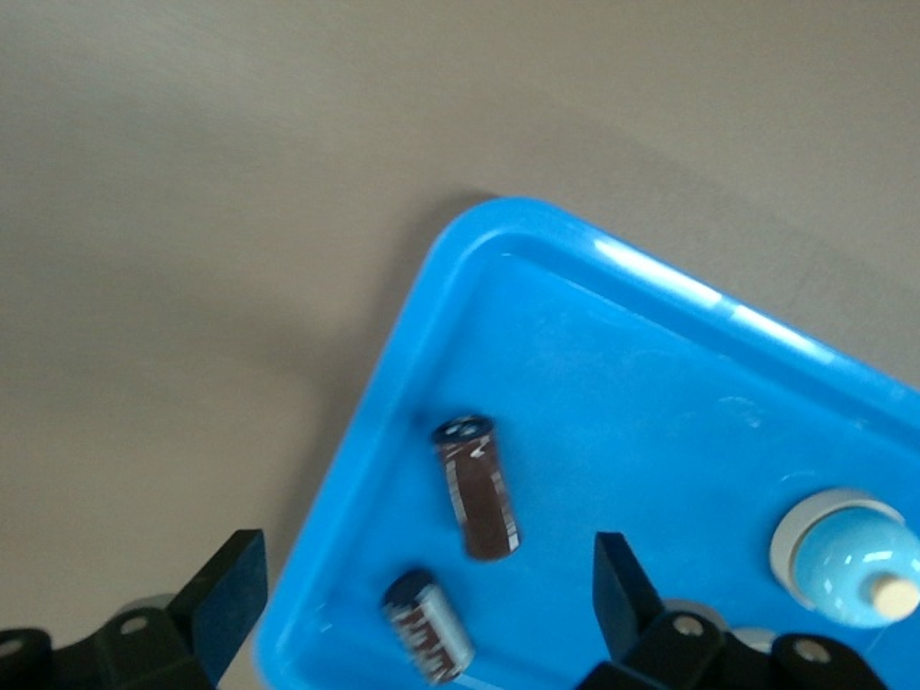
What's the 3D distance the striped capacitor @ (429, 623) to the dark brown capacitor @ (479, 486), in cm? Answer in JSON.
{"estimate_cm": 7.4}
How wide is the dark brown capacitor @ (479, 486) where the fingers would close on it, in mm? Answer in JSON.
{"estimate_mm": 24}
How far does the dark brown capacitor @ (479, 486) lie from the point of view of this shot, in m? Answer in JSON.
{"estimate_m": 0.245}
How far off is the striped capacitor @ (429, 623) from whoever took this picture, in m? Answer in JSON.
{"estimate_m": 0.261}
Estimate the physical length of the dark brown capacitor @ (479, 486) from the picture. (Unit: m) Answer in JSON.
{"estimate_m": 0.066}
